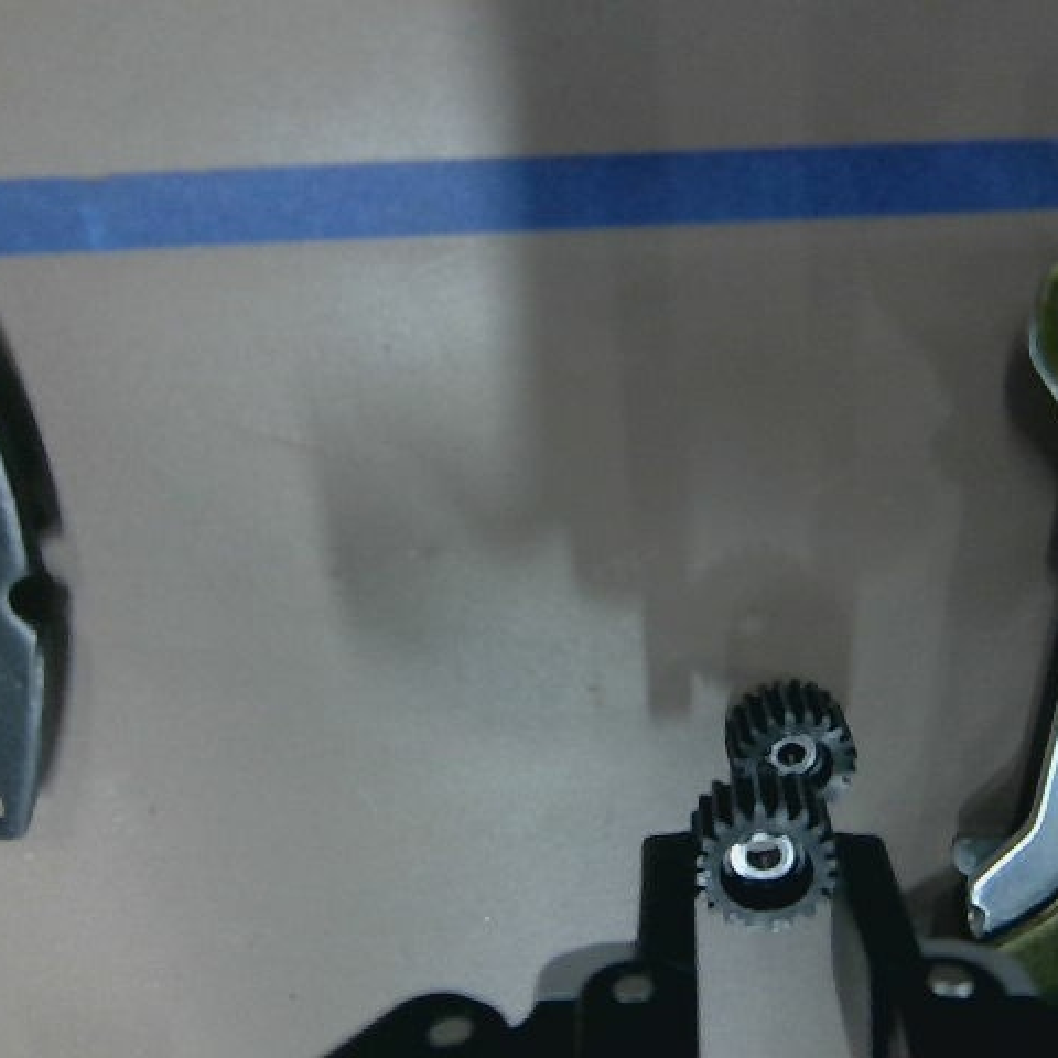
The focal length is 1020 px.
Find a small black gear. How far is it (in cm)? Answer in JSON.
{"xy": [768, 869], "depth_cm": 15.0}
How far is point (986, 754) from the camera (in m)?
0.188
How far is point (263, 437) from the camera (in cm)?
15.3
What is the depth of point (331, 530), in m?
0.159
